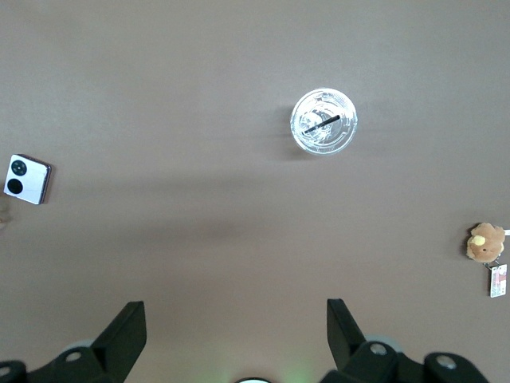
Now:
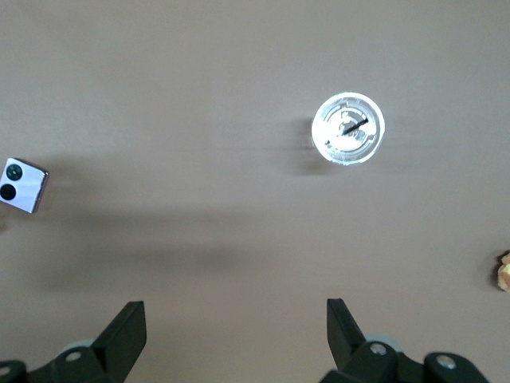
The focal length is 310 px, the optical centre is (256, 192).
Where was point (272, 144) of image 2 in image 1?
[258, 133]
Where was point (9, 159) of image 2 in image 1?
[12, 156]
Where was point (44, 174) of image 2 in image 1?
[47, 168]
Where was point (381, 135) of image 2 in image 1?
[354, 126]
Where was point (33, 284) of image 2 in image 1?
[47, 268]
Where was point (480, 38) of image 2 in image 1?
[454, 23]
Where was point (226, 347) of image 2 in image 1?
[224, 317]
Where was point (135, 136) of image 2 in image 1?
[129, 129]
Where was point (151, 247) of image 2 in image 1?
[150, 231]
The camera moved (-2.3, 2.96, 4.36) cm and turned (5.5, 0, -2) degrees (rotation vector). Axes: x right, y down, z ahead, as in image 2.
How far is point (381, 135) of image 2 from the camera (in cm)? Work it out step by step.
Match in image 1: (354, 126)
Lens distortion: small
Without the rotation = (354, 126) rotated by (-5.5, 0, 2) degrees = (354, 160)
Parallax in x = 354 - 381 = -27 px
Pixels from centre = 354 - 256 = 98 px
Depth = (focal length · move right - pixels from centre · move ahead) / parallax = (310 · (-2.3) - 98 · 4.36) / (-27) = (-713 - 427.28) / (-27) = -1140.28 / (-27) = 42.2 cm
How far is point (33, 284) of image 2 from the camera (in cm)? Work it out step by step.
Match in image 1: (47, 268)
Lens distortion: small
Without the rotation = (47, 268) rotated by (-5.5, 0, 2) degrees = (38, 293)
Parallax in y = 293 - 284 = 9 px, too small to triangulate
Depth ≈ 60.9 cm
